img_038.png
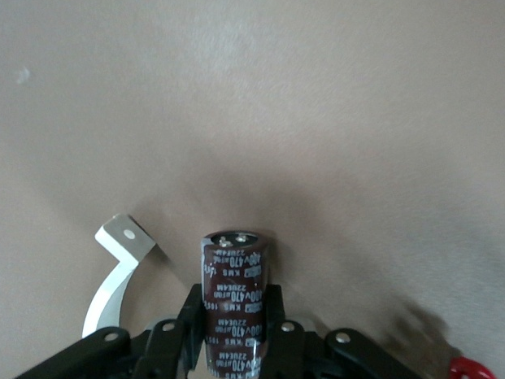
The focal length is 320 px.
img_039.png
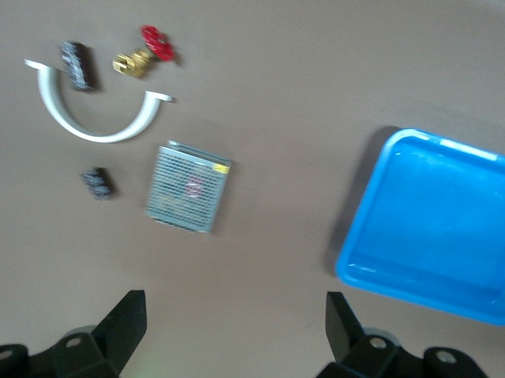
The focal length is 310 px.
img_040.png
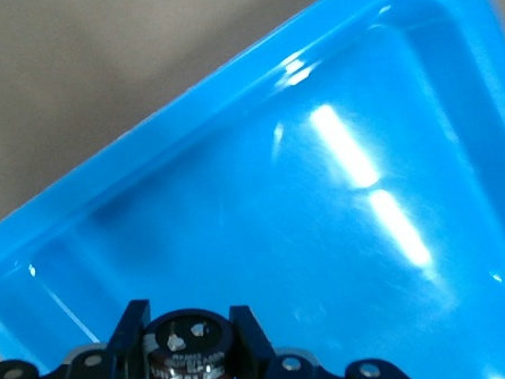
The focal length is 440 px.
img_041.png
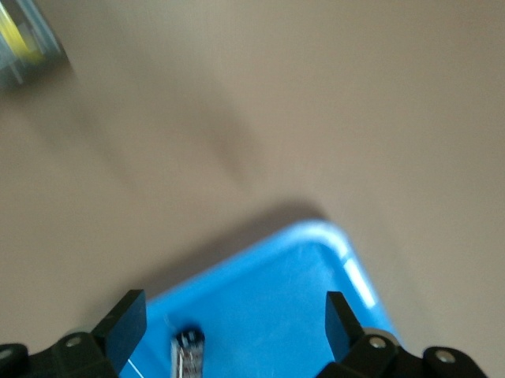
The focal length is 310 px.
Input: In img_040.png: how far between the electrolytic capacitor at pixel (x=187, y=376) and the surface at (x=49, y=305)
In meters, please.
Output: They're about 0.132 meters apart.
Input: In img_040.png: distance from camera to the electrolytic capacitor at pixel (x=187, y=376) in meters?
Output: Looks like 0.123 meters.
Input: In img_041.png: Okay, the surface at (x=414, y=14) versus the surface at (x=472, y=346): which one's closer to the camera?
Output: I'd say the surface at (x=414, y=14).
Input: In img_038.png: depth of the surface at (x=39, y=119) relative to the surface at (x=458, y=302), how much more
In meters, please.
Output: 0.023 meters.
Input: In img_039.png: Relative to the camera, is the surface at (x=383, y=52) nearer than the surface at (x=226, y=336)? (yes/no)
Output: Yes.
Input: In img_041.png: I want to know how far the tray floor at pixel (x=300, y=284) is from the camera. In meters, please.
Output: 0.282 meters, roughly.
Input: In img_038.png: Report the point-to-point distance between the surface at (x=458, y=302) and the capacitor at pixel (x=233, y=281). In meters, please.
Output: Somewhere around 0.110 meters.
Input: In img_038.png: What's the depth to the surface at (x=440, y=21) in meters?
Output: Estimated at 0.133 meters.
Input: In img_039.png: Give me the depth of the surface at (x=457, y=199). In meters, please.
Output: The surface at (x=457, y=199) sits about 0.483 meters away.
